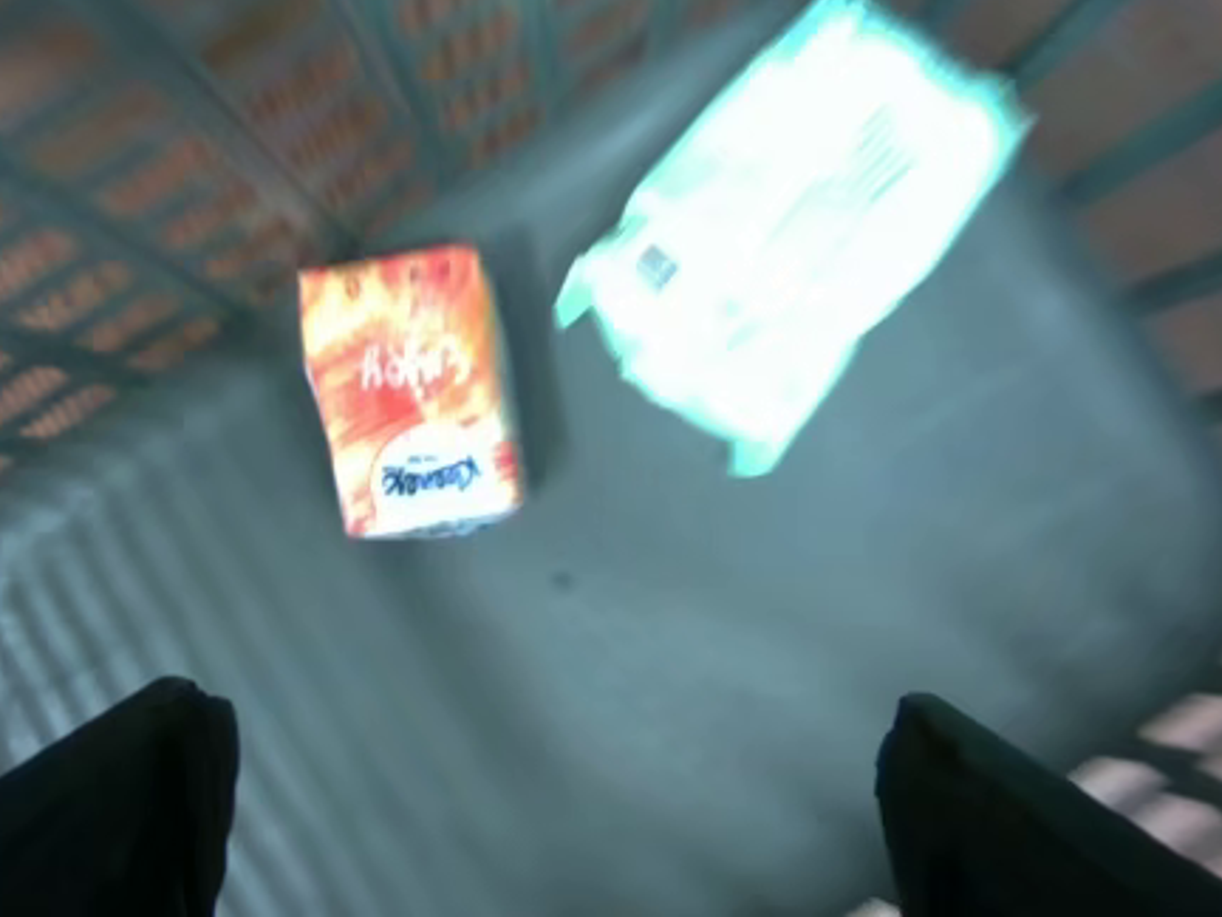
Which way would a fan aimed from the green pack @ x=793, y=219 at the orange tissue pack @ x=397, y=312 push the air, right or left as seen by the camera?

Left.

Sweeping your eyes across this photo in one direction, from which side, left or right, should you start so that the orange tissue pack @ x=397, y=312 is seen before the green pack @ x=793, y=219?

Left.

